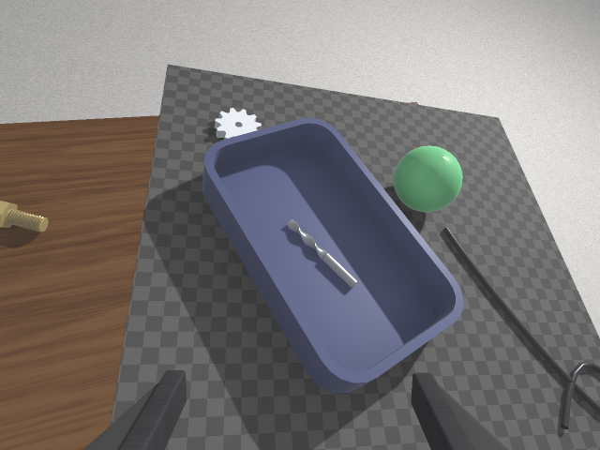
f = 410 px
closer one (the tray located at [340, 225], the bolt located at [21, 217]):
bolt
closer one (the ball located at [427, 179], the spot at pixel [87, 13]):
ball located at [427, 179]
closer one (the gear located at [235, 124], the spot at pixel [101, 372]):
spot at pixel [101, 372]
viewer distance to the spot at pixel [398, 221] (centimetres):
37.2
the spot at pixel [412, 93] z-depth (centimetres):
204.0
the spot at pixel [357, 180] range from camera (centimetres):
40.1
